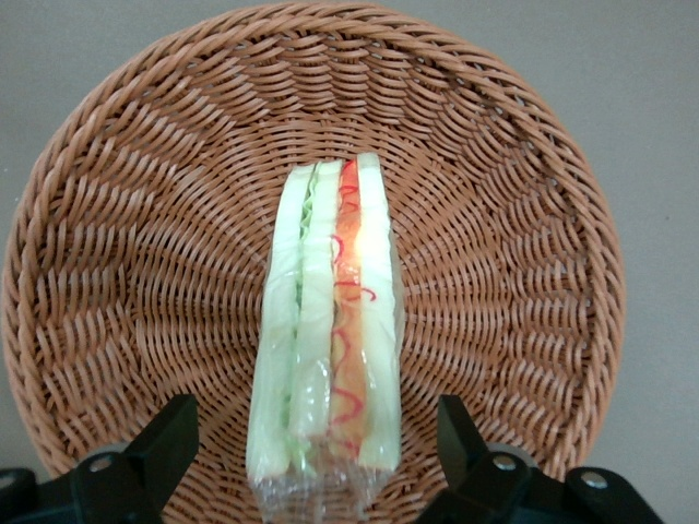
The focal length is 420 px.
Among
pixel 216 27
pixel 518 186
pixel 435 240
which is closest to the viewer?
pixel 216 27

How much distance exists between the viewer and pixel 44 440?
19.9 cm

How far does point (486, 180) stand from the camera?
230mm

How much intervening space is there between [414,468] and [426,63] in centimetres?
21.7

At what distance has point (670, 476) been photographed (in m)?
0.272

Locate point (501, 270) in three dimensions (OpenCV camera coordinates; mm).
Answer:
(86, 1, 242)

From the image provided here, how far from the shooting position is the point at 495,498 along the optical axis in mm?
92

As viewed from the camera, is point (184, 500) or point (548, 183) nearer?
point (548, 183)

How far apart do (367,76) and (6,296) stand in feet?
0.658

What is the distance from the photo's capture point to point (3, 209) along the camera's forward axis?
244mm

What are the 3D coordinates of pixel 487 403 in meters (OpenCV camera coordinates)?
(0.078, 0.078, 0.242)

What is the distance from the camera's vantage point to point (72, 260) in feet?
0.691

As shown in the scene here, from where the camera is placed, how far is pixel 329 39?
0.194 metres

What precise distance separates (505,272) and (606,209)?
0.063m

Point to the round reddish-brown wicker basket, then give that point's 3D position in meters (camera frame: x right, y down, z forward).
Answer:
(131,218), at (-0.120, -0.027, 0.230)

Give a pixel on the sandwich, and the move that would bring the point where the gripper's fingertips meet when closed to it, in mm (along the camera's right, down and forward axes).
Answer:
[328, 328], offset (4, -31, -15)

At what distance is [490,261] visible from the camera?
240 millimetres

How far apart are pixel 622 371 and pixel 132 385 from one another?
295 millimetres
